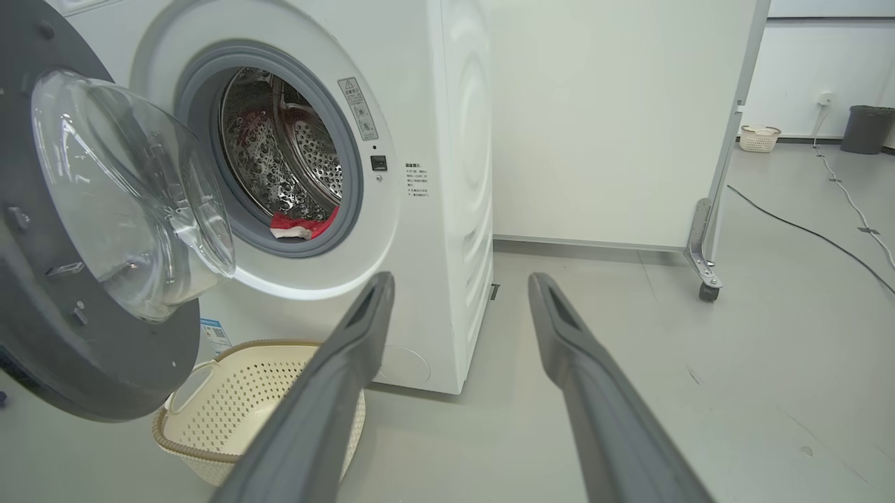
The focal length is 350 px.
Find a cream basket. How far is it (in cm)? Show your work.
Position in the image: (203, 430)
Edge pixels: (182, 458), (266, 341)
Span in the image = √((266 − 182)² + (458 − 341)²) = 144 px
True span ≈ 22.9 cm
Distance = focal length × true span ÷ span in the image = 350 × 22.9 ÷ 144 = 55.7 cm
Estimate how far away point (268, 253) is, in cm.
60.3
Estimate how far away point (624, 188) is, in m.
0.95
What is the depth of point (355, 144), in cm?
46.9
